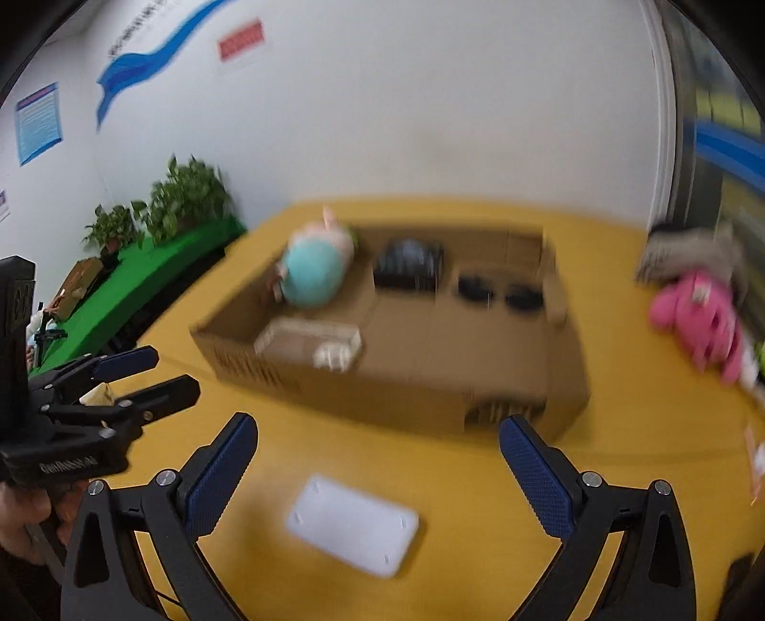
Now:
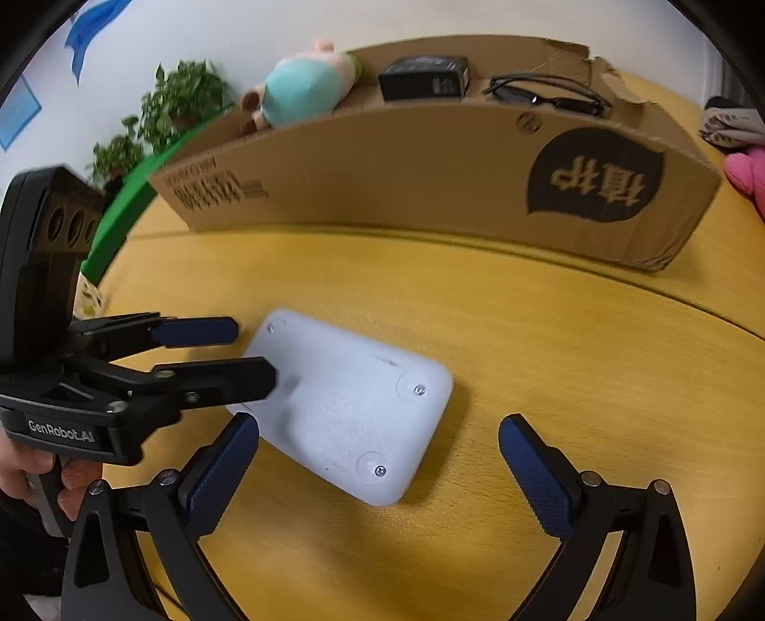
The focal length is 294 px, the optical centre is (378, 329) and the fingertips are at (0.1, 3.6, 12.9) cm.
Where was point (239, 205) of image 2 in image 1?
[275, 388]
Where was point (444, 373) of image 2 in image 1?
[416, 518]
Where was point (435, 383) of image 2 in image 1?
[412, 523]
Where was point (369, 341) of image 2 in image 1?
[369, 494]
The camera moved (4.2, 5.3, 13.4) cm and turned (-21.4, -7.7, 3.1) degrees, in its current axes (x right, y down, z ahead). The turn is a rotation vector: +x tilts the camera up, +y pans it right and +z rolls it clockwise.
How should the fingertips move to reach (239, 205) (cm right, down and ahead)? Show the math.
Match in image 1: (275, 388)
Lens distortion: too large to triangulate
Depth: about 22.4 cm
Right of the camera: about -12.3 cm
Down from the camera: about -11.1 cm
Offset = (right, down, depth) - fingertips = (-12.3, -11.1, 22.4) - (0.1, 3.6, 12.9) = (-12.4, -14.7, 9.5) cm
Is that point where the fingertips would close? no
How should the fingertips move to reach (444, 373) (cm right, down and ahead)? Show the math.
Match in image 1: (416, 518)
Lens distortion: too large to triangulate
Depth: about 11.8 cm
Right of the camera = (x - centre x) * depth / focal length = (444 - 378) * 11.8 / 294 = 2.6 cm
Down from the camera = (y - centre y) * depth / focal length = (373 - 329) * 11.8 / 294 = 1.8 cm
Offset = (right, down, depth) - fingertips = (2.6, 1.8, 11.8) - (0.1, 3.6, 12.9) = (2.5, -1.8, -1.1) cm
Is that point where the fingertips would close? no
